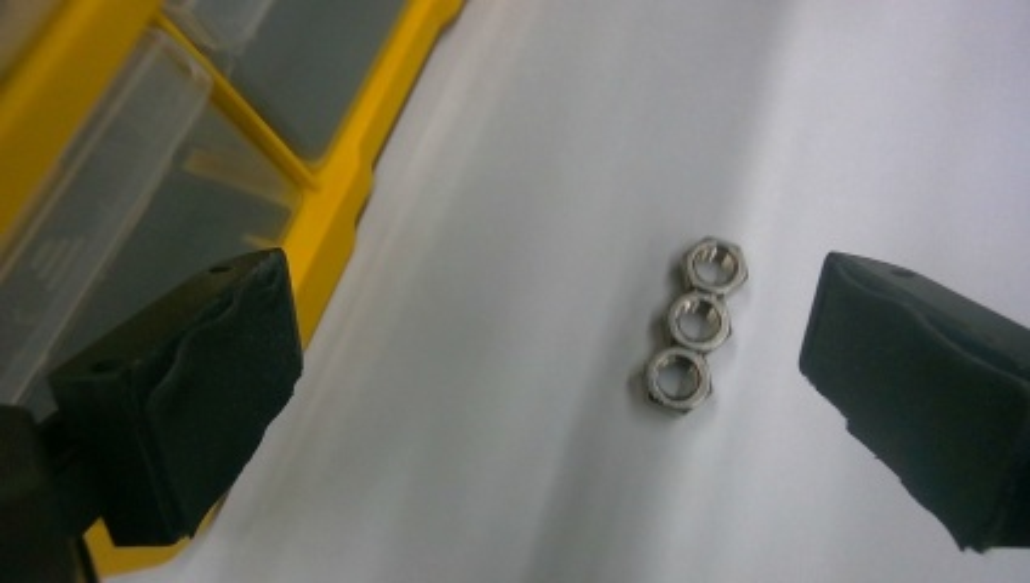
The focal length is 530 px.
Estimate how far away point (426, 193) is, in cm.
22.2
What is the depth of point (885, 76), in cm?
21.1
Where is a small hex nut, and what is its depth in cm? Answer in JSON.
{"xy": [712, 251], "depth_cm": 19.0}
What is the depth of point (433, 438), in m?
0.188
